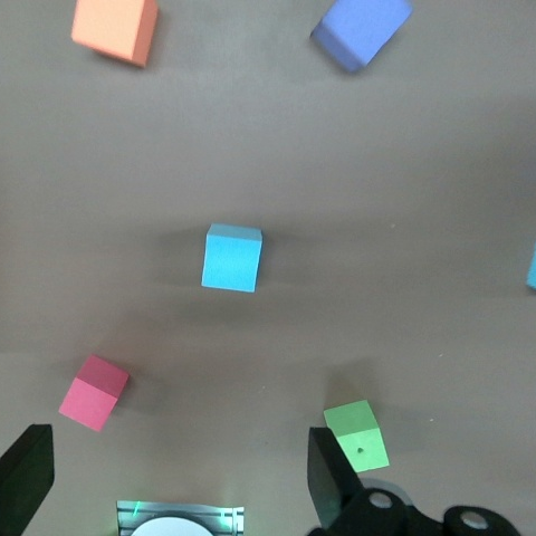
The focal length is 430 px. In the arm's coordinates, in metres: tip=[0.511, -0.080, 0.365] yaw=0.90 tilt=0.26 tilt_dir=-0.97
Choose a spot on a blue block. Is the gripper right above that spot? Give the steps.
Blue block: pixel (232, 251)
Where the gripper would land: (224, 228)
Error right in the picture ≈ 0.010 m
Error up in the picture ≈ -0.019 m
Picture right, in the arm's axes = (cos(yaw), sin(yaw)) = (cos(0.90), sin(0.90)) = (0.622, 0.783)
Picture up, in the arm's axes = (-sin(yaw), cos(yaw)) = (-0.783, 0.622)
Move = error right × picture right + error up × picture up = 0.010 × (0.622, 0.783) + (-0.019) × (-0.783, 0.622) = (0.021, -0.004) m
New position = tip + move = (0.511, -0.080) + (0.021, -0.004) = (0.532, -0.084) m
Distance to move = √(0.021² + (-0.004)²) = 0.021 m
Lined up (within 0.02 m)? 0.021 ≥ 0.02, so no
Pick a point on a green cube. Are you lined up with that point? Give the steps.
Green cube: pixel (352, 421)
Where the gripper would land: (224, 228)
Error right in the picture ≈ 0.160 m
Error up in the picture ≈ -0.252 m
Picture right, in the arm's axes = (cos(yaw), sin(yaw)) = (cos(0.90), sin(0.90)) = (0.622, 0.783)
Picture up, in the arm's axes = (-sin(yaw), cos(yaw)) = (-0.783, 0.622)
Move = error right × picture right + error up × picture up = 0.160 × (0.622, 0.783) + (-0.252) × (-0.783, 0.622) = (0.297, -0.031) m
New position = tip + move = (0.511, -0.080) + (0.297, -0.031) = (0.808, -0.111) m
Distance to move = √(0.297² + (-0.031)²) = 0.299 m
Lined up (within 0.02 m)? 0.299 ≥ 0.02, so no
